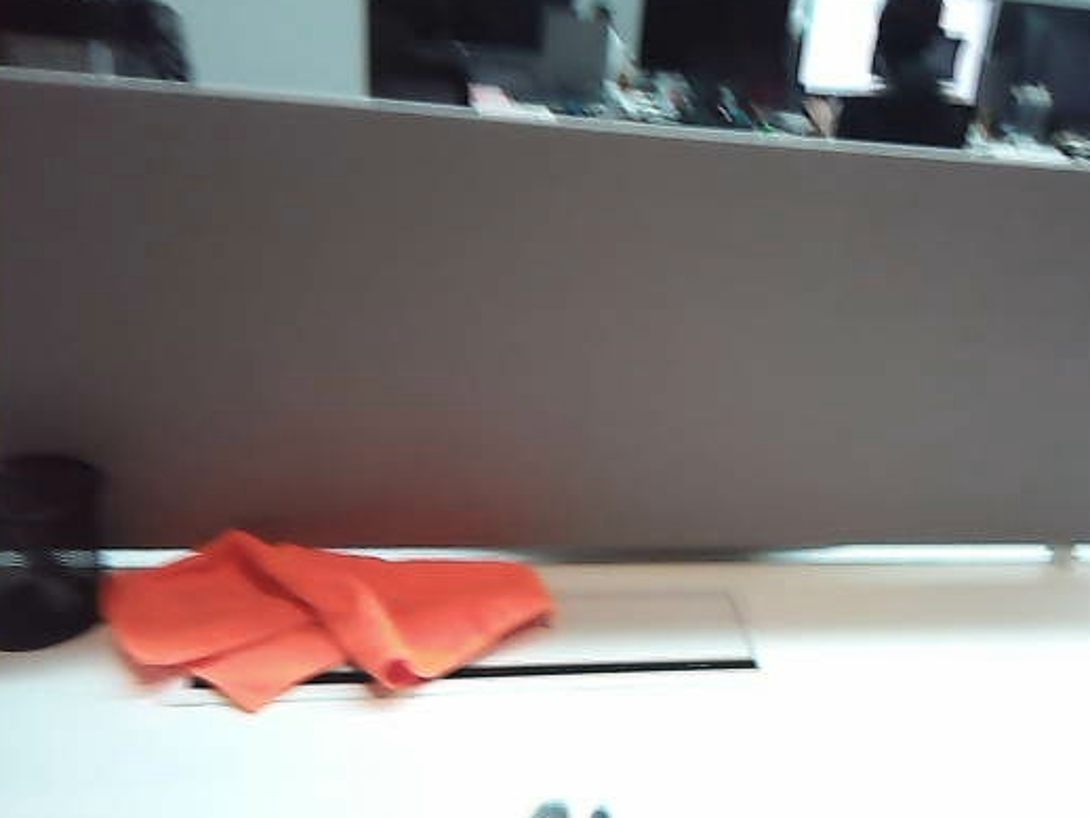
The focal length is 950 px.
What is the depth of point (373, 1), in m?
2.63
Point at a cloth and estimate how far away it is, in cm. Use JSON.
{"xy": [255, 617], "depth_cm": 66.5}
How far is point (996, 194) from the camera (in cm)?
67.0
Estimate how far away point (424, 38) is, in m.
2.69
